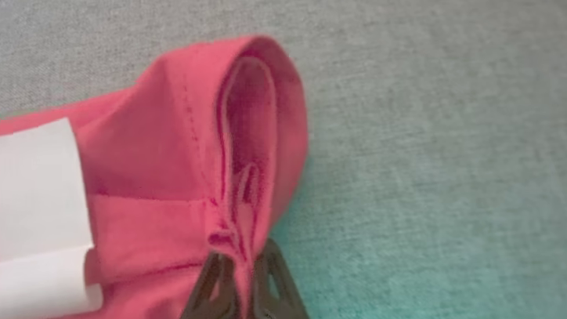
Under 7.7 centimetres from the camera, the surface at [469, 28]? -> no
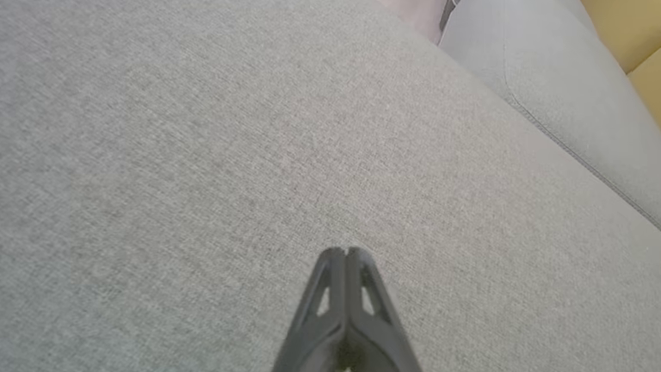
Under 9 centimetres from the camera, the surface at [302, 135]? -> no
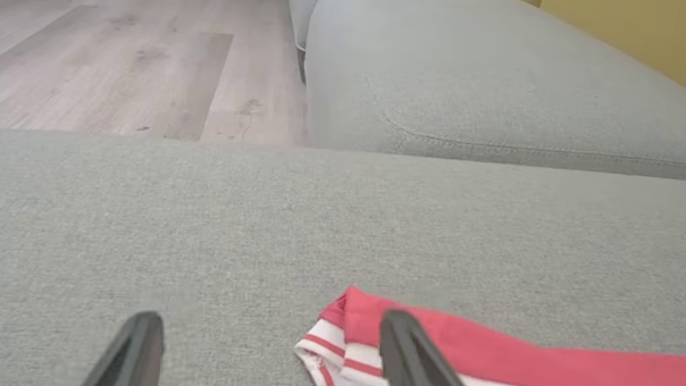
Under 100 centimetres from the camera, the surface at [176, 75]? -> no
